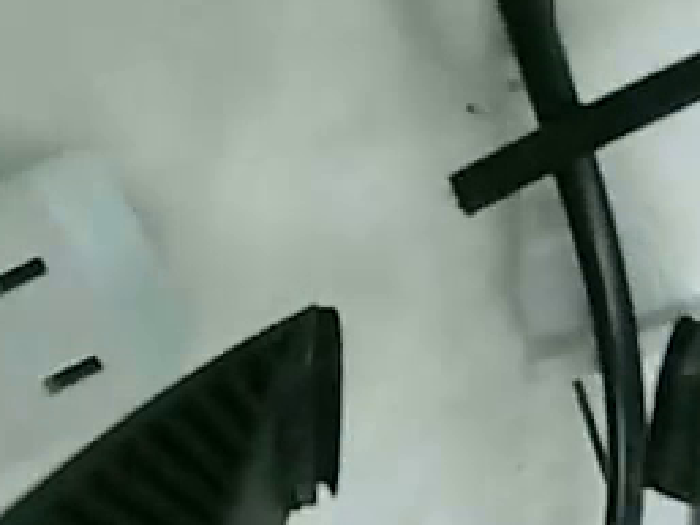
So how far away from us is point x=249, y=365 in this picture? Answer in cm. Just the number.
12.1

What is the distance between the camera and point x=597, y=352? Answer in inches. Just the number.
5.7

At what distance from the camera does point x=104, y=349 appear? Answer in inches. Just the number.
5.9

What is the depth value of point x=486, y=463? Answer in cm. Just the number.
16.0

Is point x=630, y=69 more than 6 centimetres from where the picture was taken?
Yes.

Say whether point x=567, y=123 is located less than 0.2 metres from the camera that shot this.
Yes.

